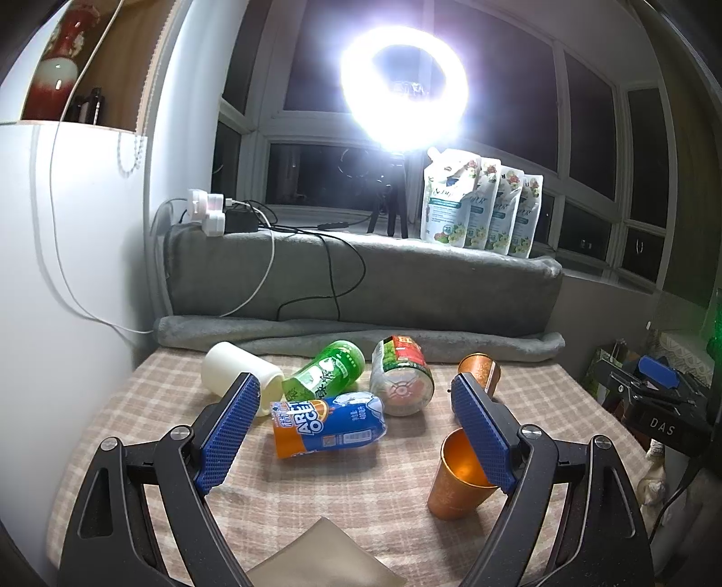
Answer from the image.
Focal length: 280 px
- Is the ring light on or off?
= On
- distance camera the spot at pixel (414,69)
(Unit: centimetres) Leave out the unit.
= 49
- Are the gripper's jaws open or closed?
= Open
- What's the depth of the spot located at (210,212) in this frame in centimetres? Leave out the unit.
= 40
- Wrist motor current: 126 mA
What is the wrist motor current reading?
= 126 mA
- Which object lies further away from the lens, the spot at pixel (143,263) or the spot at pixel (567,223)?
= spot at pixel (567,223)
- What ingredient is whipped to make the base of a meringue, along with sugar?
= Egg whites
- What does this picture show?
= A gripper with blue pads reaches over a checked cloth holding several containers and packages, with a bright ring light and pouches on a ledge by the windows behind.
